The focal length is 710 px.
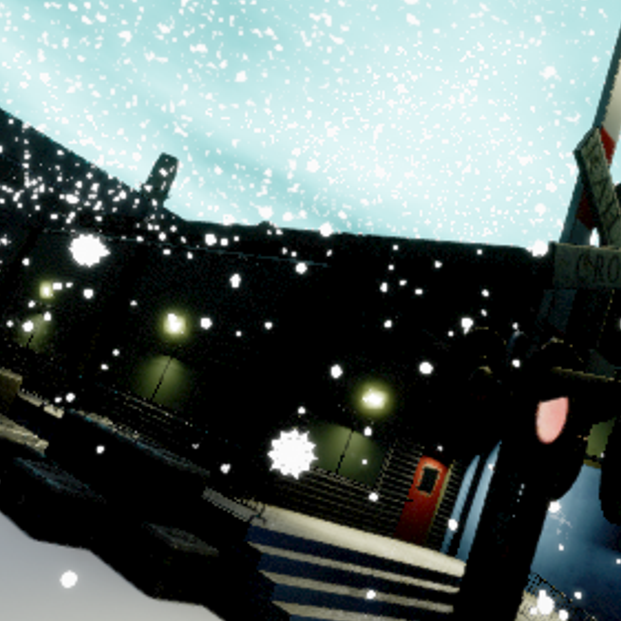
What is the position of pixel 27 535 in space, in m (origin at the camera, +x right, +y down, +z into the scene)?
(-4.34, 3.52, 11.91)

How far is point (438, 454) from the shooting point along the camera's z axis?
757 inches

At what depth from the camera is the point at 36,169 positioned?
4817 centimetres

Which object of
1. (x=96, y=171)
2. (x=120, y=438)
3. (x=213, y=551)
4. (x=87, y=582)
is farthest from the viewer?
(x=96, y=171)

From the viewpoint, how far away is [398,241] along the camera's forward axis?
2487 cm

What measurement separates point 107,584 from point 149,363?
8.56 metres

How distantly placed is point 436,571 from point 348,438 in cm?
357

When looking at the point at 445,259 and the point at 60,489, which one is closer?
the point at 60,489

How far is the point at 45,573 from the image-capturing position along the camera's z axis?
10.4m

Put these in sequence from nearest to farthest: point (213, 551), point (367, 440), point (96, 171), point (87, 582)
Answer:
point (87, 582) < point (213, 551) < point (367, 440) < point (96, 171)

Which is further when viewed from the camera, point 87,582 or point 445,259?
point 445,259

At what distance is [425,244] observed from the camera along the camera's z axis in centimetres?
2395

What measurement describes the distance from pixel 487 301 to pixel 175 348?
32.2ft

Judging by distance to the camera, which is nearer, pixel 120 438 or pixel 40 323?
pixel 120 438

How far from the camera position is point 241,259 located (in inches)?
700

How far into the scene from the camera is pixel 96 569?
11.5 metres

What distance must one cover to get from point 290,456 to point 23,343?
2474 cm

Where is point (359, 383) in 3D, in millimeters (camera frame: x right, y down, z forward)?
(1239, 1690, 16677)

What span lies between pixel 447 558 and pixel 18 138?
1579 inches

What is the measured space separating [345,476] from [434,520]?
389 cm

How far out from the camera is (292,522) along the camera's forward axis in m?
13.9

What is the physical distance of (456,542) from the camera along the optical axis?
19760 millimetres

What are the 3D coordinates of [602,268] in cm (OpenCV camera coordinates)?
(175, -25, 402)
